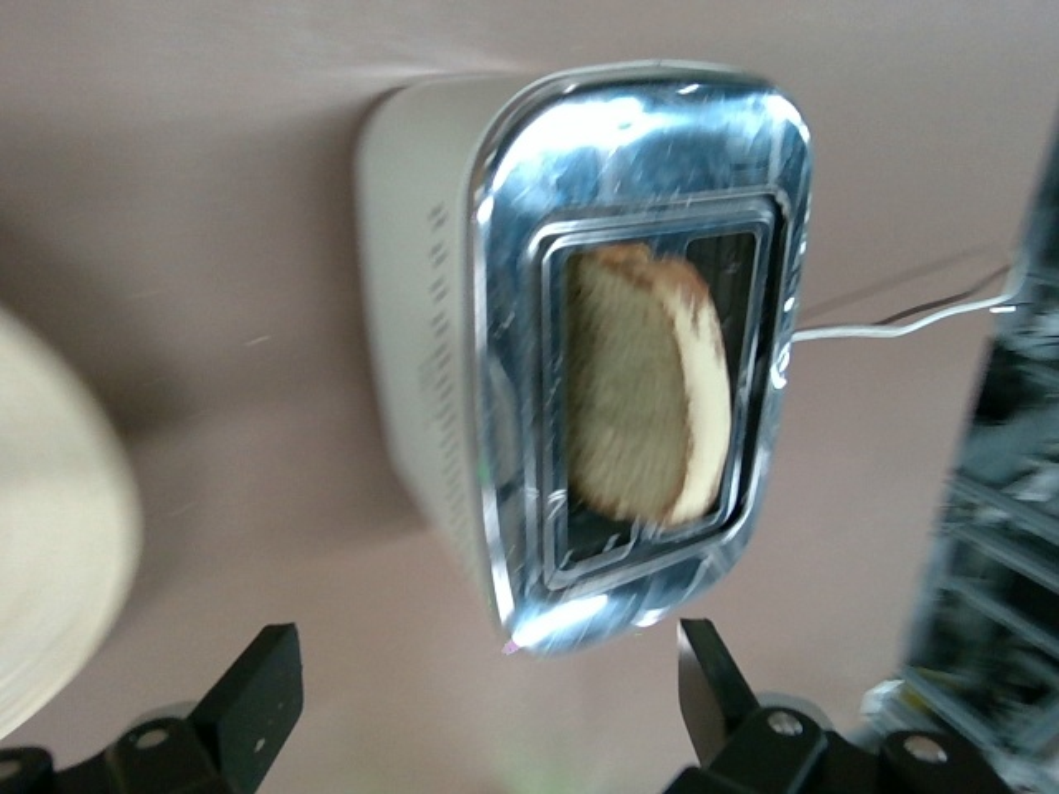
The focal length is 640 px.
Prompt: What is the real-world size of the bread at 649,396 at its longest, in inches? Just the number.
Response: 3.9

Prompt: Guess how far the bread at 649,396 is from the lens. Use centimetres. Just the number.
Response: 22.0

